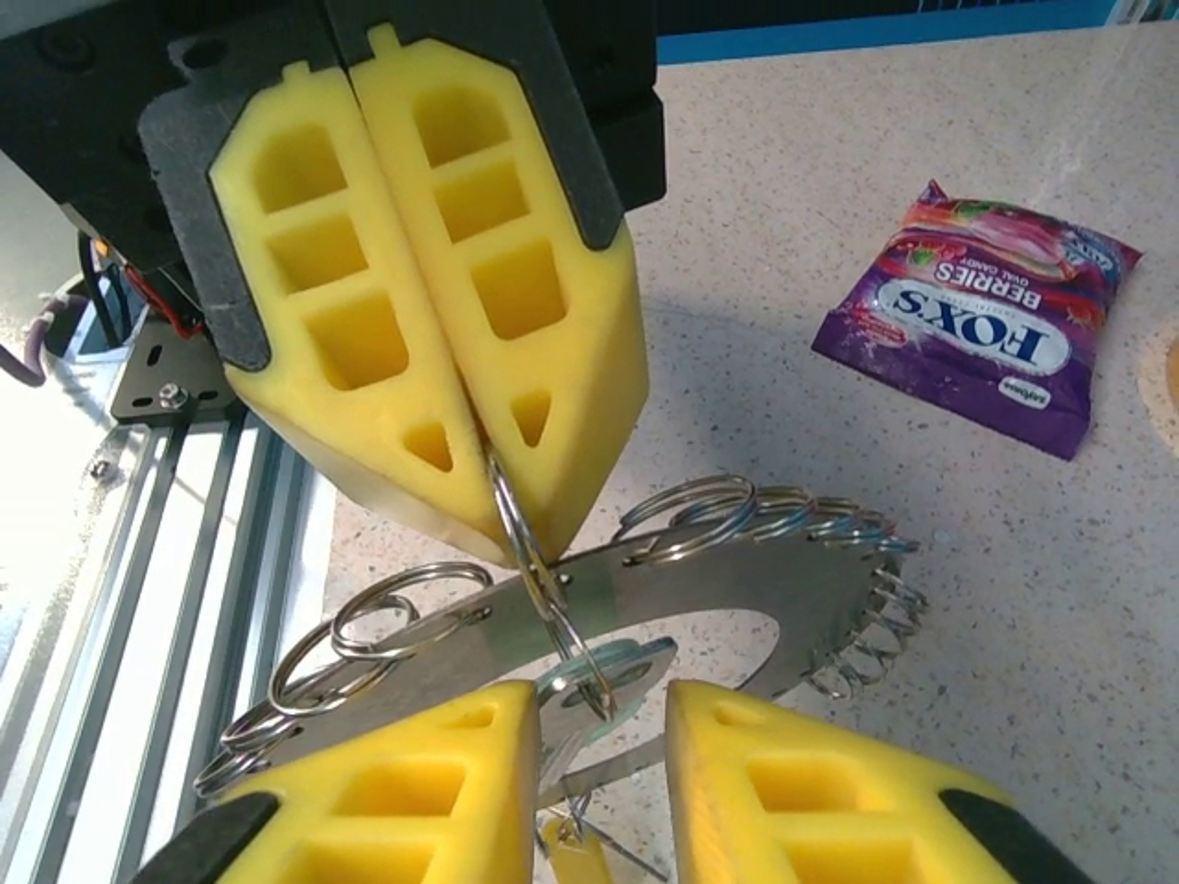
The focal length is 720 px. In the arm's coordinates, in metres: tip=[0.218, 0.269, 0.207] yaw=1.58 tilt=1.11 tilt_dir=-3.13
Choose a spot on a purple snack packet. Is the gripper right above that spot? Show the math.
Purple snack packet: at (977, 314)
Where the gripper would land: below the image
Offset right in the image ≈ 0.197 m
Offset up in the image ≈ 0.253 m
Image right, in the arm's axes = (cos(yaw), sin(yaw)) = (cos(1.58), sin(1.58)) = (-0.009, 1.000)
Image up, in the arm's axes = (-sin(yaw), cos(yaw)) = (-1.000, -0.009)
Move = offset right × image right + offset up × image up = 0.197 × (-0.009, 1.000) + 0.253 × (-1.000, -0.009) = (-0.255, 0.195) m
New position = tip + move = (0.218, 0.269) + (-0.255, 0.195) = (-0.037, 0.464) m
Distance to move = √((-0.255)² + 0.195²) = 0.321 m
Lined up (within 0.02 m)? 0.321 ≥ 0.02, so no
